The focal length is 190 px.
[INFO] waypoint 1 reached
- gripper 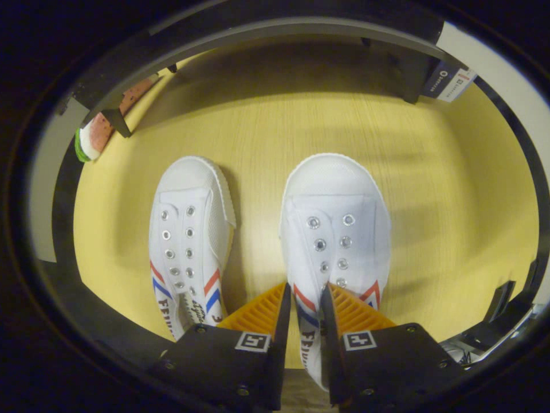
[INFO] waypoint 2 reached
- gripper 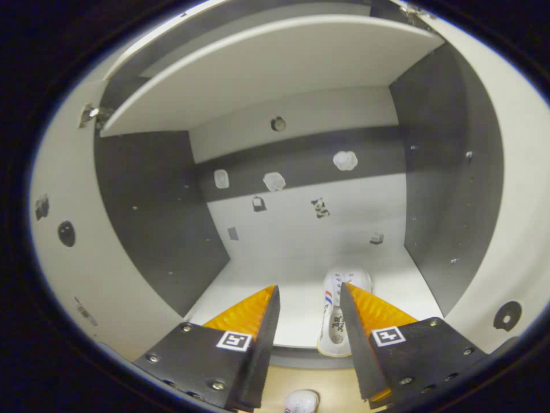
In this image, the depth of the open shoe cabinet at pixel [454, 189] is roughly 6.1 inches.
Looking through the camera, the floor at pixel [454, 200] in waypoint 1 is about 5.3 inches away.
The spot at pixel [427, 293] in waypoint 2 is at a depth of 8.6 inches.
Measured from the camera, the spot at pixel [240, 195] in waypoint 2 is 18.1 inches away.
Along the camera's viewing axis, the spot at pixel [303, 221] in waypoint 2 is 17.3 inches out.
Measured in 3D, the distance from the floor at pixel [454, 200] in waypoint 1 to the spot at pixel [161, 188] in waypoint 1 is 12.3 inches.
